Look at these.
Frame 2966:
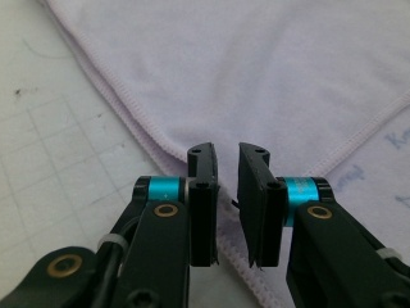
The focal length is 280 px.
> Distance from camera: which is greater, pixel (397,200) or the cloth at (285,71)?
cloth at (285,71)
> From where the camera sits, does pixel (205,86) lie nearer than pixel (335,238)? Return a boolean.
false
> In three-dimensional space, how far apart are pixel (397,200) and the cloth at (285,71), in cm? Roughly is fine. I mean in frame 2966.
10
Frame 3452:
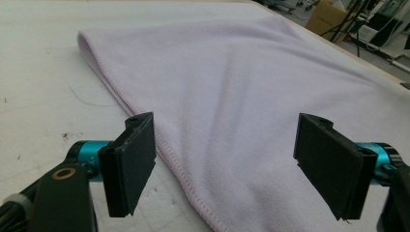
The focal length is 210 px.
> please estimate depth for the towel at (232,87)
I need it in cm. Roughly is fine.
24
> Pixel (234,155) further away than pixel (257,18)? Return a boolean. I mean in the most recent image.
false
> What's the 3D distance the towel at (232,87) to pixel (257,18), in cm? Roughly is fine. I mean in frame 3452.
28
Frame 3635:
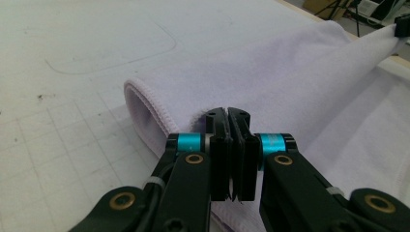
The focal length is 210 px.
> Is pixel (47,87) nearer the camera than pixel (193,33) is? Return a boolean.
true
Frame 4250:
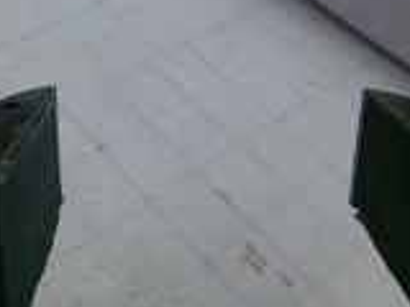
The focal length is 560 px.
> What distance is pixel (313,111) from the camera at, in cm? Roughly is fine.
21
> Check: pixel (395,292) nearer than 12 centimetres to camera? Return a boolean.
false
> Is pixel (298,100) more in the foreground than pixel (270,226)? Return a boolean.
false
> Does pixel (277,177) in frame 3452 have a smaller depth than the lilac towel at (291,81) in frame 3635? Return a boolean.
true
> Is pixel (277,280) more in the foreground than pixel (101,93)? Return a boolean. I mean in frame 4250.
true
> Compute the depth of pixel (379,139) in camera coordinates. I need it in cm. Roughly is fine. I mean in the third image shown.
22
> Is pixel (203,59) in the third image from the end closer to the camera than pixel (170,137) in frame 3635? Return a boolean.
false
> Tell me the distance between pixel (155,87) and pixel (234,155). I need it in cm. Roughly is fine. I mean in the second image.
10
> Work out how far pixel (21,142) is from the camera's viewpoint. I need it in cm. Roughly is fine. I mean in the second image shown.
14
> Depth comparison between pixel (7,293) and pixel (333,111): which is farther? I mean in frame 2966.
pixel (333,111)
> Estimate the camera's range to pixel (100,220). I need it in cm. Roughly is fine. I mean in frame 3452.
11
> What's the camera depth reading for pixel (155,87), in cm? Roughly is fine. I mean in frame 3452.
21
